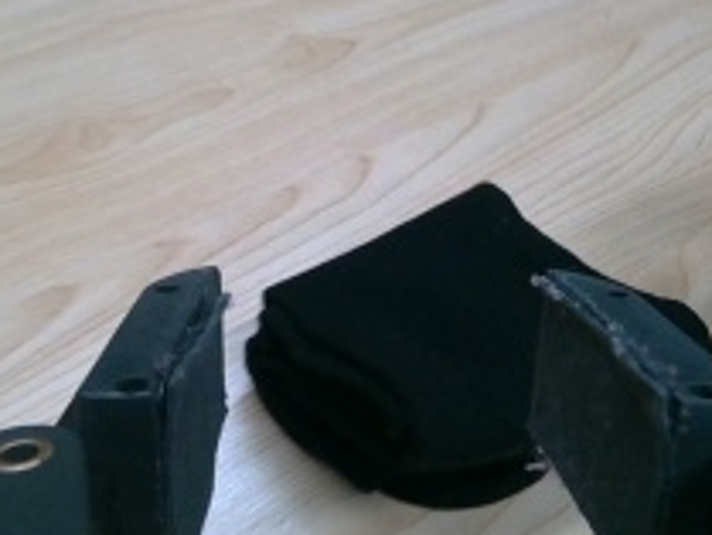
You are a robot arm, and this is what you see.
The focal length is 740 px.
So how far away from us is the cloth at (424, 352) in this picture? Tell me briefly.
18.3 centimeters, roughly.
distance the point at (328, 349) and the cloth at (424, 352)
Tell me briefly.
Approximately 2.4 centimeters.
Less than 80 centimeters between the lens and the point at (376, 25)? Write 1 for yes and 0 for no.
1
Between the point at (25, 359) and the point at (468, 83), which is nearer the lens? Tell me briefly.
Looks like the point at (25, 359).
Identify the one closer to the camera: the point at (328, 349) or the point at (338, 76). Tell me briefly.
I'd say the point at (328, 349).
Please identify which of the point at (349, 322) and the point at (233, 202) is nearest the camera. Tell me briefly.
The closer one is the point at (349, 322).
